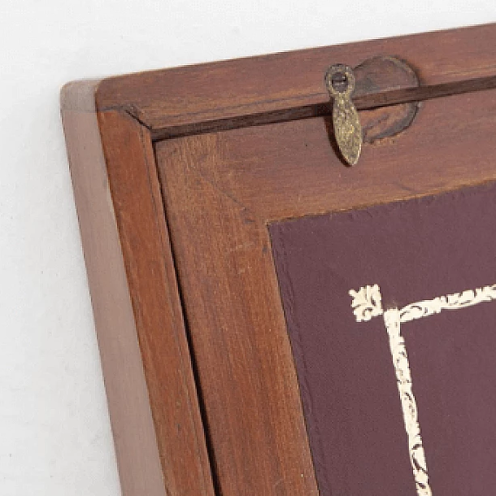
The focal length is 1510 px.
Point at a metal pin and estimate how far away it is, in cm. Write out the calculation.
Pixel: (344, 112)
Endpoints: (337, 64), (351, 165)
Size in pixels = √((351 - 337)² + (165 - 64)²) = 102 px
Real size ≈ 2.4 cm
Distance = focal length · real size / size in pixels = 1510 · 2.4 / 102 = 35.5 cm
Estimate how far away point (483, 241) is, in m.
0.377
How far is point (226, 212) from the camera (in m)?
0.357
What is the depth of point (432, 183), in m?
0.372
